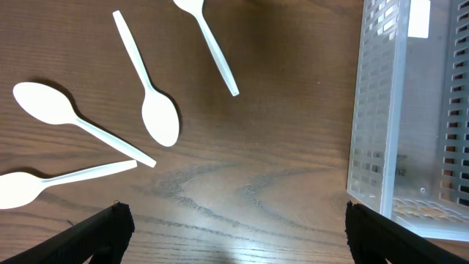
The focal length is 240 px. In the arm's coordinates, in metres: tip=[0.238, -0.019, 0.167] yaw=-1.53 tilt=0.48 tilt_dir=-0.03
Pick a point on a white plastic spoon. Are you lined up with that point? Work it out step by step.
White plastic spoon: at (22, 186)
Spot straight below the gripper: (231, 165)
Error right in the picture ≈ -0.238 m
Error up in the picture ≈ -0.025 m
Picture right, in the arm's axes = (cos(yaw), sin(yaw)) = (cos(-1.53), sin(-1.53)) = (0.041, -0.999)
Picture up, in the arm's axes = (-sin(yaw), cos(yaw)) = (0.999, 0.041)
Move = error right × picture right + error up × picture up = -0.238 × (0.041, -0.999) + (-0.025) × (0.999, 0.041) = (-0.035, 0.237) m
Target = tip + move = (0.238, -0.019) + (-0.035, 0.237) = (0.203, 0.218) m
Length of the move = √((-0.035)² + 0.237²) = 0.240 m
Lined up (within 0.02 m)? 0.240 ≥ 0.02, so no
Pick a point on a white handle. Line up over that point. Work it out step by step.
White handle: at (110, 139)
Spot straight below the gripper: (231, 165)
Error right in the picture ≈ -0.140 m
Error up in the picture ≈ 0.030 m
Picture right, in the arm's axes = (cos(yaw), sin(yaw)) = (cos(-1.53), sin(-1.53)) = (0.041, -0.999)
Picture up, in the arm's axes = (-sin(yaw), cos(yaw)) = (0.999, 0.041)
Move = error right × picture right + error up × picture up = -0.140 × (0.041, -0.999) + 0.030 × (0.999, 0.041) = (0.024, 0.141) m
Target = tip + move = (0.238, -0.019) + (0.024, 0.141) = (0.262, 0.122) m
Length of the move = √(0.024² + 0.141²) = 0.143 m
Already lined up (within 0.02 m)? 0.143 ≥ 0.02, so no
